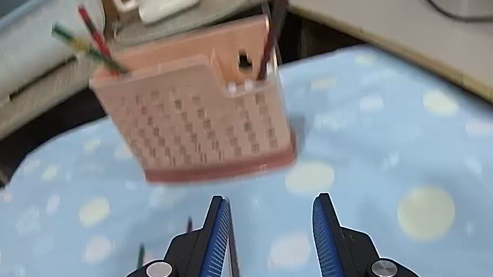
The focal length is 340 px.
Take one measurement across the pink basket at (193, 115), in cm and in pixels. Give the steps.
Actual span ≈ 15.7 cm
Opposite edges: (175, 37), (207, 179)
Apparent span = √((207 − 175)² + (179 − 37)²) = 146 px
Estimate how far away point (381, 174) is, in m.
0.31
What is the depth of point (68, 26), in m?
0.60
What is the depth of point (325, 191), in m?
0.32
